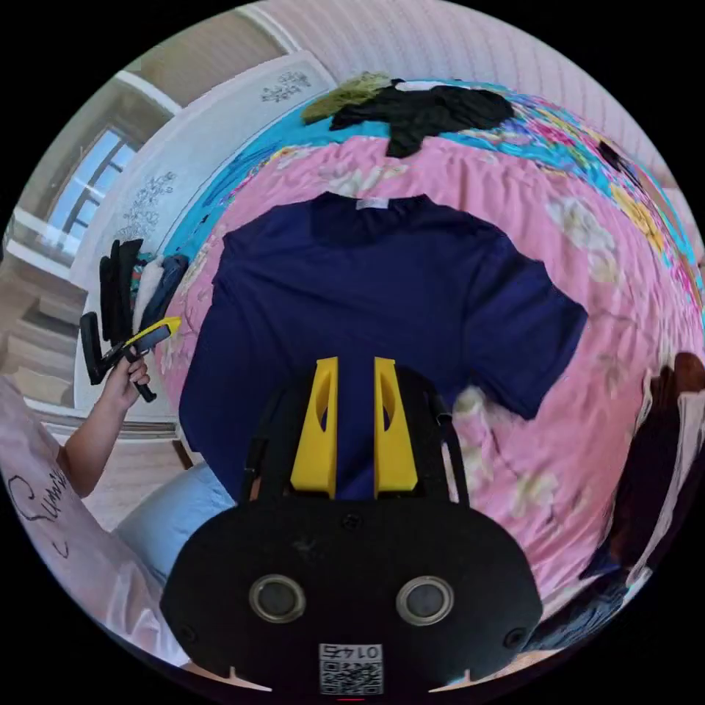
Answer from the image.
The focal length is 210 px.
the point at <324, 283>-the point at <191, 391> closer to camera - the point at <324, 283>
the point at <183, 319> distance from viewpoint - 45.4 centimeters
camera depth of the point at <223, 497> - 44.6 centimeters
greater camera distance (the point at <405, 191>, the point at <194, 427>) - the point at <194, 427>
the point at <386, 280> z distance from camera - 26.8 centimeters
